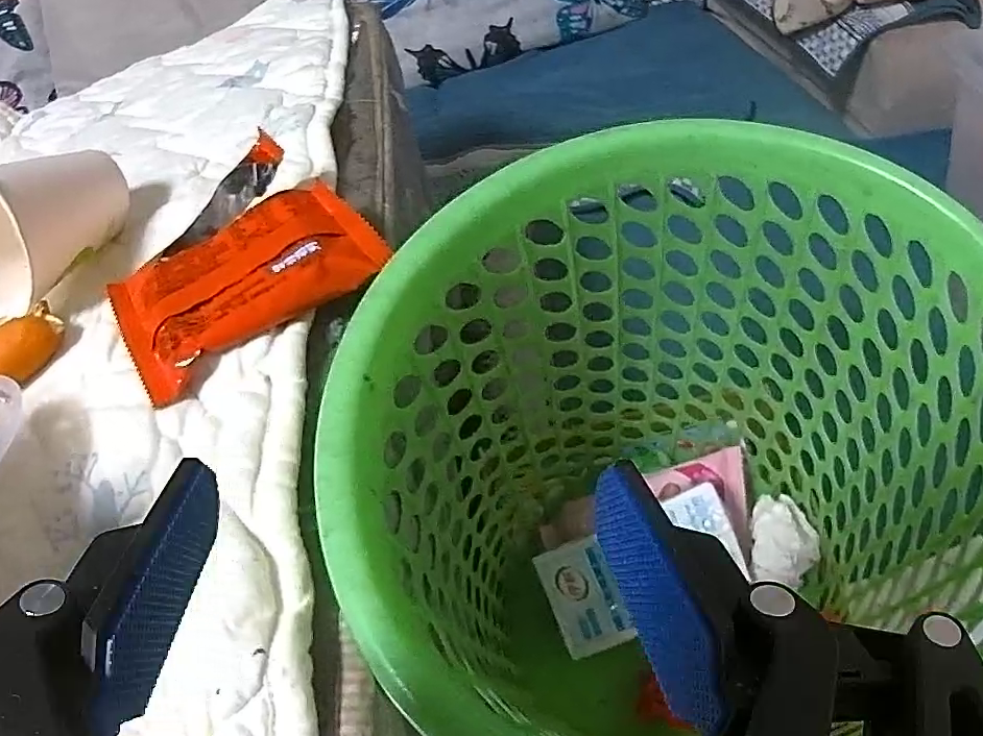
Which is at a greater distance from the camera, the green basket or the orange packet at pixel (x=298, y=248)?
the green basket
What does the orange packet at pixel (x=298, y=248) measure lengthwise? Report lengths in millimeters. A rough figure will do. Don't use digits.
one hundred seven millimetres
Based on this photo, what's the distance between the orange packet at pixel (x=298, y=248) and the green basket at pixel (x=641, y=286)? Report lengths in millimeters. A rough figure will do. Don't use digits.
one hundred sixty-four millimetres
